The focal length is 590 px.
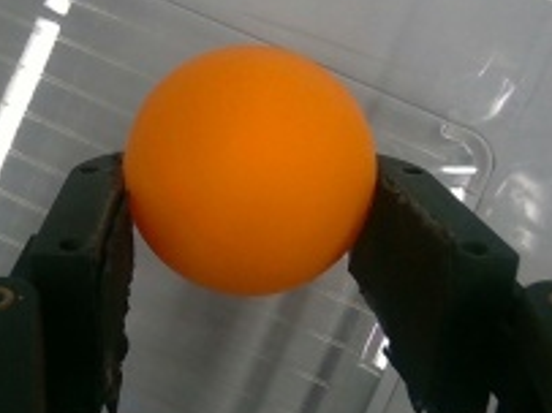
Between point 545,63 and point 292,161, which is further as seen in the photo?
point 545,63

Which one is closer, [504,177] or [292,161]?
[292,161]

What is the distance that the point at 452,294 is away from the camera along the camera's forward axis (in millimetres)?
71

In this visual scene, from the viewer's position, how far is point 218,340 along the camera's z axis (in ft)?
0.509

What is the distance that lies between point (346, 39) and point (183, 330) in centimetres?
8.6

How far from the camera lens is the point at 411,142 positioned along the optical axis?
0.517 feet

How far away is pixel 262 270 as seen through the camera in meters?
0.077

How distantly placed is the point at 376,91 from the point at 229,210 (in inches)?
3.67

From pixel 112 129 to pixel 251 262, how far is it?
87mm

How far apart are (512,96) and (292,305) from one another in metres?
0.078

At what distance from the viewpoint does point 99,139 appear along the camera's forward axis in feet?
0.488

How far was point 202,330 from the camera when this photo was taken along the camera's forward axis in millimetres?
155

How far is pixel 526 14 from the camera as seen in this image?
0.157m

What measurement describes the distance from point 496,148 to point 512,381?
9.7 cm

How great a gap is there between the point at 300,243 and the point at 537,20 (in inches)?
4.54

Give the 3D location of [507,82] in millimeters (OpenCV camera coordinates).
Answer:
(58, -32, 158)

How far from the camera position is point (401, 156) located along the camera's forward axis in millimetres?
158

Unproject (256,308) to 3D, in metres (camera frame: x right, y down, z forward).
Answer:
(-0.005, 0.026, 0.155)

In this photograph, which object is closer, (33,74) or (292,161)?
(292,161)

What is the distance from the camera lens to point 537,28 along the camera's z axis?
0.516 ft

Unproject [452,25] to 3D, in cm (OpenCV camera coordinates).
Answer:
(4.5, -4.7, 15.5)
